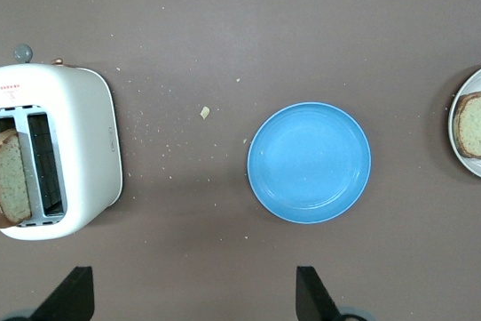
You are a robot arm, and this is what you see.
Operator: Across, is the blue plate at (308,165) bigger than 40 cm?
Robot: no
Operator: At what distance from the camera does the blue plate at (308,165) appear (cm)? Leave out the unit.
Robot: 56.9
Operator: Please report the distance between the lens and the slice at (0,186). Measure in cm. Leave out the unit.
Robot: 37.5
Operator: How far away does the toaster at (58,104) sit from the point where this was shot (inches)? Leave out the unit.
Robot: 16.1
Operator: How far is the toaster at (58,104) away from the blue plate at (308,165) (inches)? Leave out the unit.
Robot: 15.2
